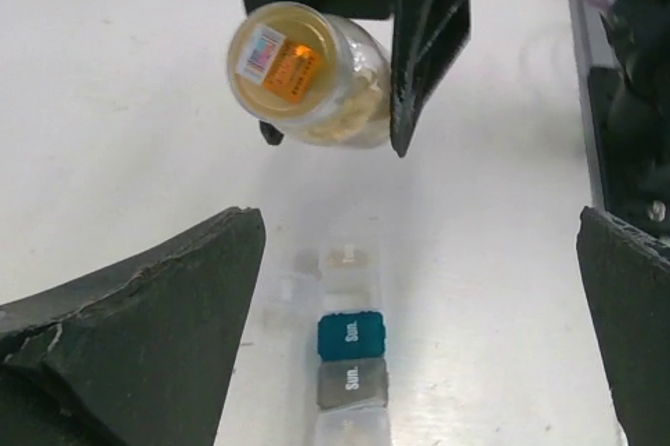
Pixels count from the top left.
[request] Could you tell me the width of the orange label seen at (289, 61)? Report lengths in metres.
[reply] 0.013 m
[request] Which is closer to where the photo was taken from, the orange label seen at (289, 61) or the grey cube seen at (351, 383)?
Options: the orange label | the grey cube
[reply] the orange label
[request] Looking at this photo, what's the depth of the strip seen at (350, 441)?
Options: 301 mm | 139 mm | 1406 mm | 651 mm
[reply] 301 mm
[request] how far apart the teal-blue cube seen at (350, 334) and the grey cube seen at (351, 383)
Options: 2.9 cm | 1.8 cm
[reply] 2.9 cm
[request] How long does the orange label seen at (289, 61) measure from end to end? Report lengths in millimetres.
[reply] 19 mm
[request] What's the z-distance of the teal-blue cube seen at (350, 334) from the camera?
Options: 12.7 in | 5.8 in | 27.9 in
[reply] 12.7 in
